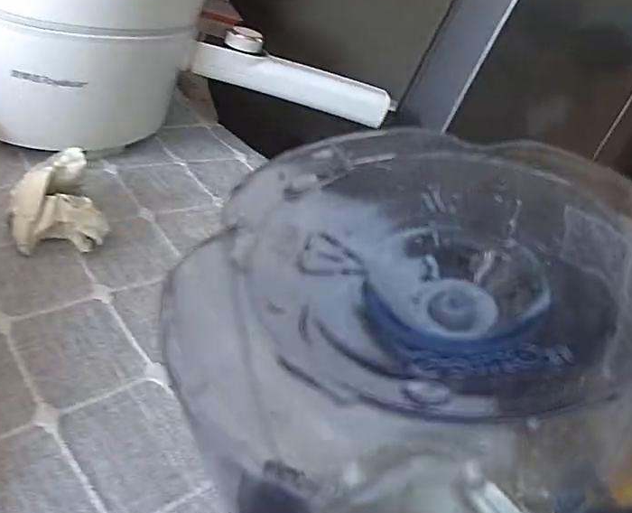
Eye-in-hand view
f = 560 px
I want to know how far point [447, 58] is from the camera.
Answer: It's about 0.569 metres away.
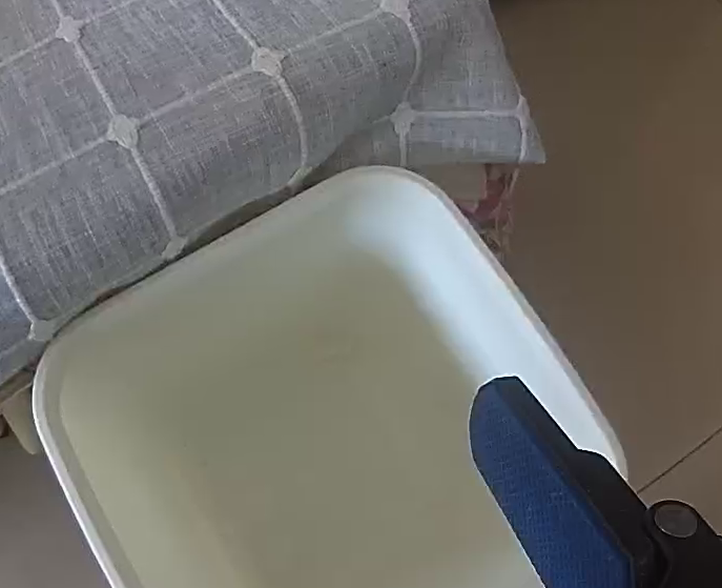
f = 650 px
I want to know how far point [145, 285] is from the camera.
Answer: It's about 0.290 metres away.
